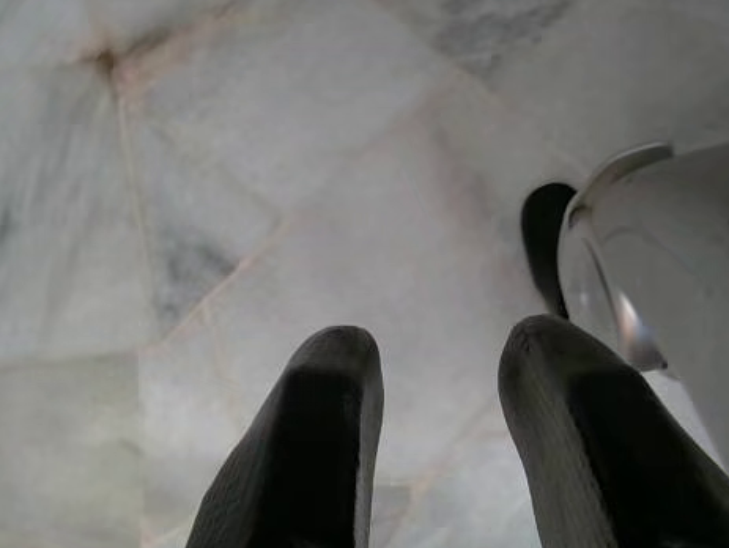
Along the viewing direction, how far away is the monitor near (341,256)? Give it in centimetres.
Can't see any monitor.

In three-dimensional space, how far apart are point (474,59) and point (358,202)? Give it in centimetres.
18.6

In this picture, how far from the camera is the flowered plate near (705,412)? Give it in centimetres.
Not in the image.

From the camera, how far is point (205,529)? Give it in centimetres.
6.6

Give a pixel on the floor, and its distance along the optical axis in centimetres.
(202,158), 69.6 cm

